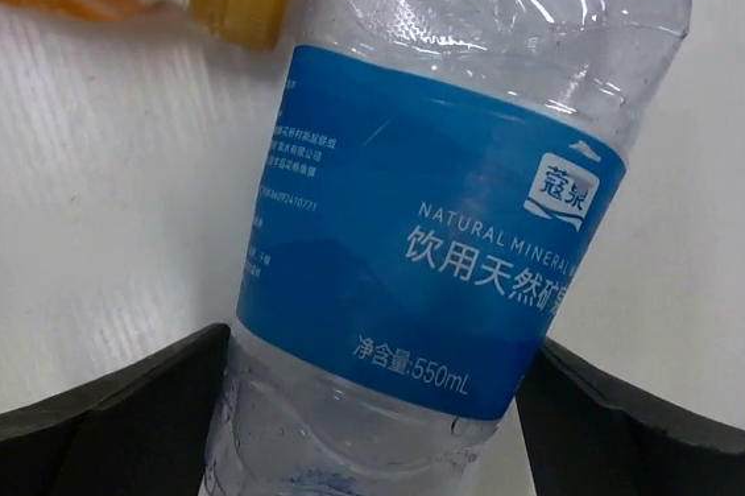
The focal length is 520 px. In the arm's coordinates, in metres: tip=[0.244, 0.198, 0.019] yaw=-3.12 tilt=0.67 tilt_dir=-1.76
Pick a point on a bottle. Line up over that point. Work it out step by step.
Bottle: pixel (466, 96)
Spot straight below the gripper: (368, 337)
Offset right in the picture ≈ 0.013 m
Offset up in the picture ≈ 0.062 m
Picture right, in the arm's axes = (cos(yaw), sin(yaw)) = (cos(-3.12), sin(-3.12)) = (-1.000, -0.022)
Picture up, in the arm's axes = (-sin(yaw), cos(yaw)) = (0.022, -1.000)
Move = offset right · picture right + offset up · picture up = 0.013 · (-1.000, -0.022) + 0.062 · (0.022, -1.000) = (-0.012, -0.062) m
Target = tip + move = (0.244, 0.198) + (-0.012, -0.062) = (0.232, 0.136) m
Distance to move = √((-0.012)² + (-0.062)²) = 0.063 m
Lined up before the move (within 0.02 m)? 0.063 ≥ 0.02, so no
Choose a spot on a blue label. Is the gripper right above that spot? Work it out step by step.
Blue label: pixel (431, 211)
Spot straight below the gripper: (368, 337)
Offset right in the picture ≈ 0.007 m
Offset up in the picture ≈ 0.041 m
Picture right, in the arm's axes = (cos(yaw), sin(yaw)) = (cos(-3.12), sin(-3.12)) = (-1.000, -0.022)
Picture up, in the arm's axes = (-sin(yaw), cos(yaw)) = (0.022, -1.000)
Move = offset right · picture right + offset up · picture up = 0.007 · (-1.000, -0.022) + 0.041 · (0.022, -1.000) = (-0.006, -0.041) m
Target = tip + move = (0.244, 0.198) + (-0.006, -0.041) = (0.238, 0.157) m
Distance to move = √((-0.006)² + (-0.041)²) = 0.041 m
Lined up (within 0.02 m)? 0.041 ≥ 0.02, so no
